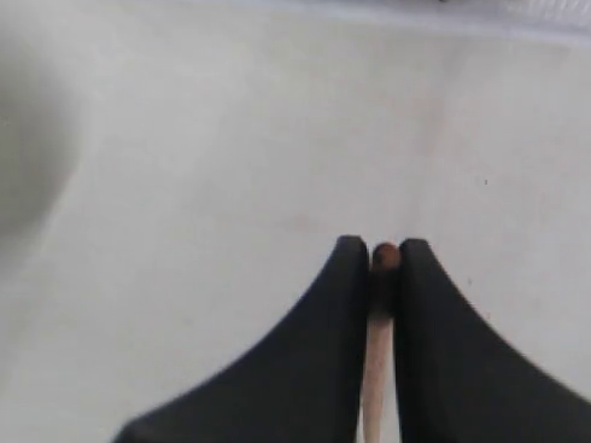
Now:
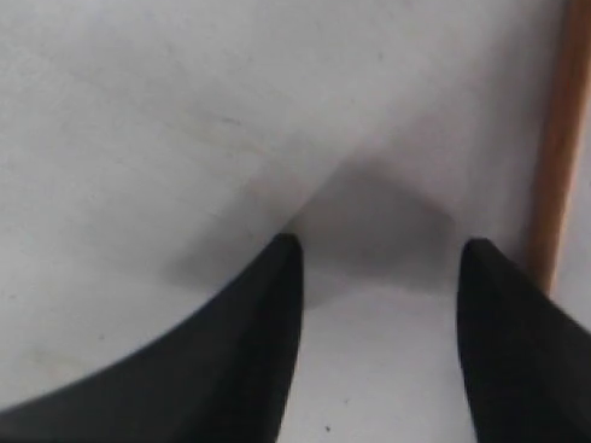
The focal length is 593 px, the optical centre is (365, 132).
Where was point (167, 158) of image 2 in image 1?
[305, 249]
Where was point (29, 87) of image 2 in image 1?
[251, 239]
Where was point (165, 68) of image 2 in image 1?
[297, 216]
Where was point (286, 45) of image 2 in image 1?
[337, 192]
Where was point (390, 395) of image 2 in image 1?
hidden
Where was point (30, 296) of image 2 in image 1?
[265, 326]
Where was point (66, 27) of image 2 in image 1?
[260, 213]
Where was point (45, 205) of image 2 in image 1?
[264, 284]
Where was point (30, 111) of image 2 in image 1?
[253, 248]
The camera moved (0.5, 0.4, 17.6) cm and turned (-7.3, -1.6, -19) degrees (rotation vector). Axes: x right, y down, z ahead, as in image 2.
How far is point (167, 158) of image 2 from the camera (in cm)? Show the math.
Same point in image 1: (305, 249)
Lens distortion: small
Corrected for the turn = (305, 249) rotated by (7.3, 1.6, 19) degrees = (300, 151)
Shift in x = 300 - 167 = 133 px
Pixels from centre = 300 - 365 = -65 px
Depth = (focal length × move right - pixels from centre × move ahead) / shift = (593 × 0.5 - (-65) × 17.6) / 133 = (296.5 - (-1144)) / 133 = 1440.5 / 133 = 10.8 cm
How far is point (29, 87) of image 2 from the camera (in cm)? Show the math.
Same point in image 1: (251, 239)
Lens distortion: small
Corrected for the turn = (251, 239) rotated by (7.3, 1.6, 19) degrees = (253, 124)
Shift in x = 253 - 29 = 224 px
Pixels from centre = 253 - 365 = -112 px
Depth = (focal length × move right - pixels from centre × move ahead) / shift = (593 × 0.5 - (-112) × 17.6) / 224 = (296.5 - (-1971.2)) / 224 = 2267.7 / 224 = 10.1 cm
